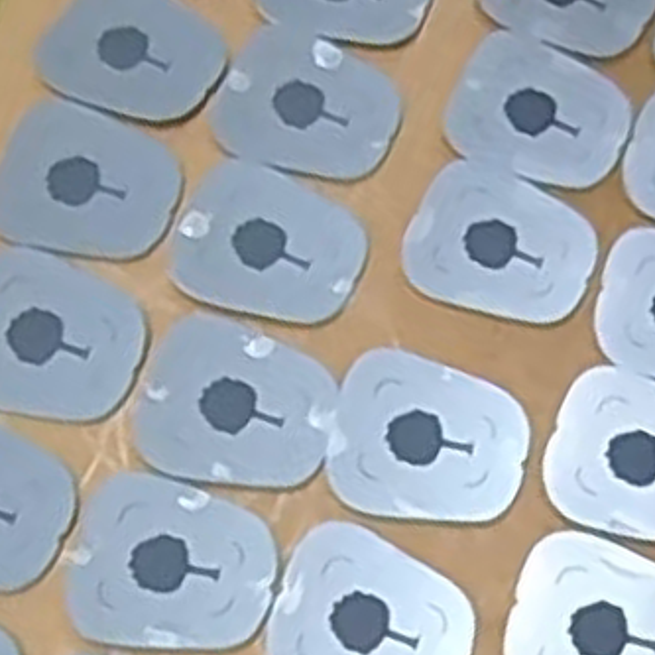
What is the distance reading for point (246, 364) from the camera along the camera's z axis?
0.271 metres

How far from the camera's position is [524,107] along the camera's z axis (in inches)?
11.78

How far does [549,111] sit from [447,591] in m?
0.111

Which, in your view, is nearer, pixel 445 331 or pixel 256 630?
pixel 256 630

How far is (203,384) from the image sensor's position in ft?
0.882

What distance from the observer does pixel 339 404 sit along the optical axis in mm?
269

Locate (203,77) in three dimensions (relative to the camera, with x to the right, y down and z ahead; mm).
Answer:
(-27, -55, 297)

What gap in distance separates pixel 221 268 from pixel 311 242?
0.066 ft

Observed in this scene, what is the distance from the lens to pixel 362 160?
29.1 cm

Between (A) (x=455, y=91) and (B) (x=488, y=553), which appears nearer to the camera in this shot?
(B) (x=488, y=553)

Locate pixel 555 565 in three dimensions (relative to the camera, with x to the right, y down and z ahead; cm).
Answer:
(4.5, 4.7, 25.9)

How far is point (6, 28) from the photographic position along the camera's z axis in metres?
0.302

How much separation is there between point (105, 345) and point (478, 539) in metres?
0.085

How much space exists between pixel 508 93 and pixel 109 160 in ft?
0.294

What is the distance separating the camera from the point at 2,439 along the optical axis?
10.38 inches

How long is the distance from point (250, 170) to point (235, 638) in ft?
0.329

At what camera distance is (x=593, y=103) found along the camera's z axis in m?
0.300

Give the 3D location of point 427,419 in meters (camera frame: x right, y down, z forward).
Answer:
(0.020, 0.019, 0.269)

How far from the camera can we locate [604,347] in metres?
0.276

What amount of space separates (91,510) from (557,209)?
0.117 metres

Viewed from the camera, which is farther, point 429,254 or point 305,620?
point 429,254
